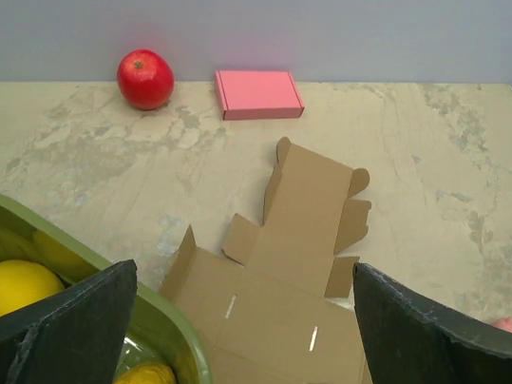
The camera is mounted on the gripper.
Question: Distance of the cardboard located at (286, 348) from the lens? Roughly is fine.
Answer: 42 centimeters

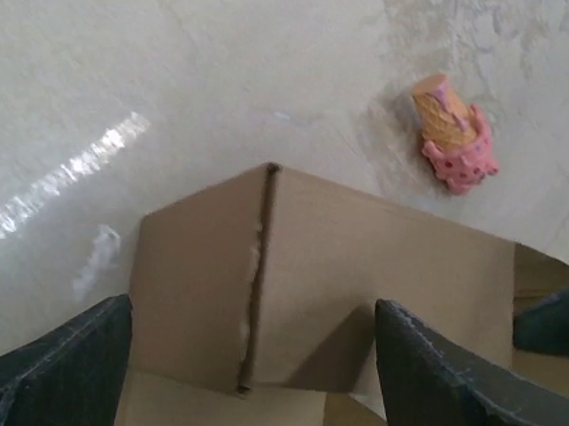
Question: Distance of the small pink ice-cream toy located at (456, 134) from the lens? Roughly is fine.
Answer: 30 centimeters

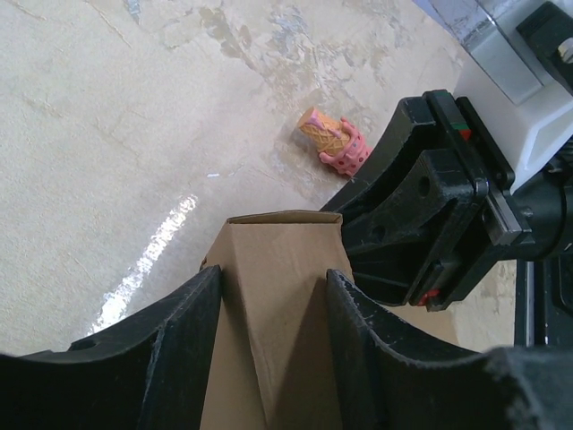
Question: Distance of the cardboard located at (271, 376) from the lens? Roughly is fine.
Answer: 12 centimeters

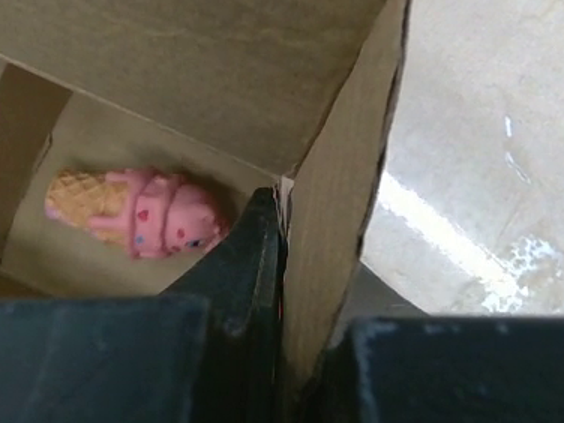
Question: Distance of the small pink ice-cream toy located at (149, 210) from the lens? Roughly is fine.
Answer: 23 centimeters

